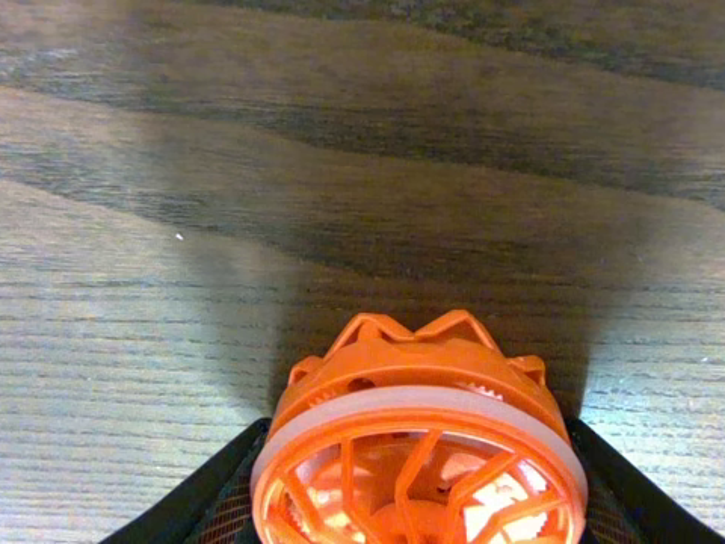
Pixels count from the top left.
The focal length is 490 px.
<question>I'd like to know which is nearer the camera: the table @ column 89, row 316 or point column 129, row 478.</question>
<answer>The table @ column 89, row 316</answer>
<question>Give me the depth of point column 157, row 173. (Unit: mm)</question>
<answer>Approx. 75 mm</answer>
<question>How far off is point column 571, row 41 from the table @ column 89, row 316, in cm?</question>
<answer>Approx. 8.8 cm</answer>
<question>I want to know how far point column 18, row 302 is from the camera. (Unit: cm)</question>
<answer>Approx. 9.1 cm</answer>
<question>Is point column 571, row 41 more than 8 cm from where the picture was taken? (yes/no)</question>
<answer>No</answer>
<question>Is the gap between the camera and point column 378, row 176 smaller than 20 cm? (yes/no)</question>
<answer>Yes</answer>
